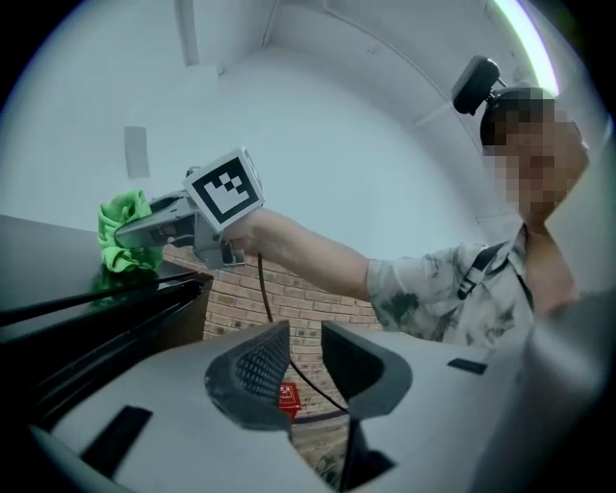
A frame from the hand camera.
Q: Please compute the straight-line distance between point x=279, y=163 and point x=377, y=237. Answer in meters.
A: 0.676 m.
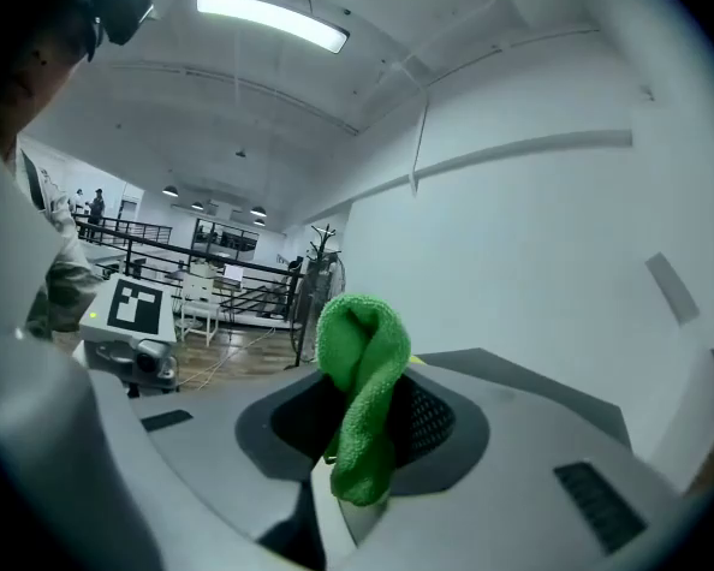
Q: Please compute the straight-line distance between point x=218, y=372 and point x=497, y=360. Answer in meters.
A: 2.270 m.
